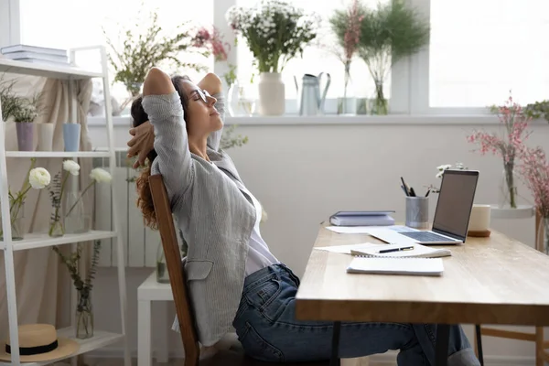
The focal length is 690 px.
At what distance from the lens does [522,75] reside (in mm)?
3197

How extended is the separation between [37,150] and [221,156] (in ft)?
3.68

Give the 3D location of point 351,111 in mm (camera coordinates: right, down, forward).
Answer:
(366, -340, 3287)

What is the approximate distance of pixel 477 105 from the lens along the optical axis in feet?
10.6

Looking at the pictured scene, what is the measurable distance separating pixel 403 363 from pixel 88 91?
6.35 ft

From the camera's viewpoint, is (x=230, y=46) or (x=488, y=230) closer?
(x=488, y=230)

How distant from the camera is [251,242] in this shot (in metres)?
1.83

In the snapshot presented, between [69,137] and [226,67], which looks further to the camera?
[226,67]

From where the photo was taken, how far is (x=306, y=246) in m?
3.16

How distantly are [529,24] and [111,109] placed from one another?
193 cm

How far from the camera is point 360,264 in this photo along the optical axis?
4.92 ft

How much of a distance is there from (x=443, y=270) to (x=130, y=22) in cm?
241

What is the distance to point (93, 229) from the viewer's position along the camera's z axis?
3133 mm

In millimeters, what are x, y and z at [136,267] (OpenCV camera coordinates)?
(-643, 395, 3238)

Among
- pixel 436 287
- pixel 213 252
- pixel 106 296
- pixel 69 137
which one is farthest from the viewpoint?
pixel 106 296

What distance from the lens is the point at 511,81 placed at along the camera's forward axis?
10.5 feet

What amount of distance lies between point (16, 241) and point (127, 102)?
3.24ft

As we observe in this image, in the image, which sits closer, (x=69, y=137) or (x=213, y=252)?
(x=213, y=252)

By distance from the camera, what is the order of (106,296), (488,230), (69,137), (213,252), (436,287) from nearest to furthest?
1. (436,287)
2. (213,252)
3. (488,230)
4. (69,137)
5. (106,296)

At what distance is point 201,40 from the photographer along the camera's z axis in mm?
3211

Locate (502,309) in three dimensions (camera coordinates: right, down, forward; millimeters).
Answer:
(384, 213, 1166)

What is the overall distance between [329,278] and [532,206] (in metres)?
1.71

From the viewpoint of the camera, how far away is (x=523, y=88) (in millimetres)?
3195
